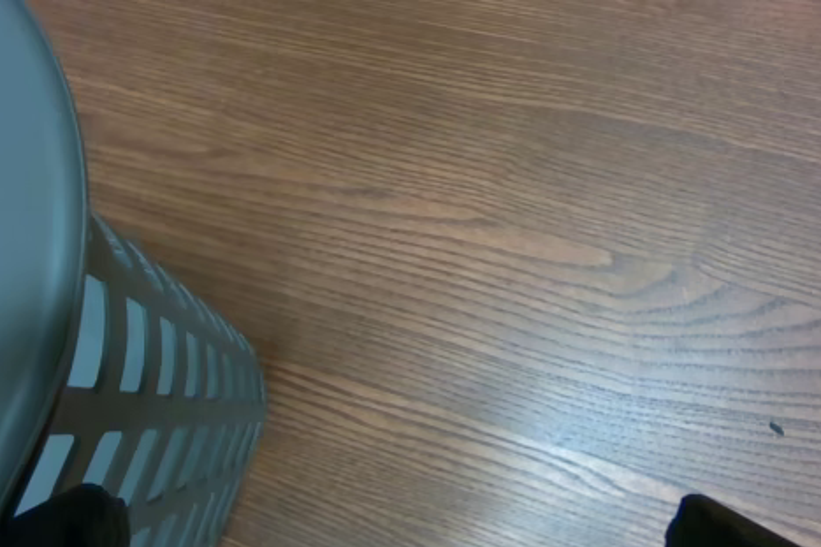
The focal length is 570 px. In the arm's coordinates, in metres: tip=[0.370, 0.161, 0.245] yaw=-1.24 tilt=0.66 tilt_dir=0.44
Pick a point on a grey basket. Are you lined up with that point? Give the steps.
Grey basket: pixel (21, 336)
Where the gripper would land, going straight down: (427, 457)
Error right in the picture ≈ -0.049 m
Error up in the picture ≈ 0.027 m
Picture right, in the arm's axes = (cos(yaw), sin(yaw)) = (cos(-1.24), sin(-1.24)) = (0.325, -0.946)
Picture up, in the arm's axes = (-sin(yaw), cos(yaw)) = (0.946, 0.325)
Move = error right × picture right + error up × picture up = -0.049 × (0.325, -0.946) + 0.027 × (0.946, 0.325) = (0.010, 0.055) m
Target = tip + move = (0.370, 0.161) + (0.010, 0.055) = (0.380, 0.216) m
Distance to move = √(0.010² + 0.055²) = 0.056 m
Lined up (within 0.02 m)? 0.056 ≥ 0.02, so no
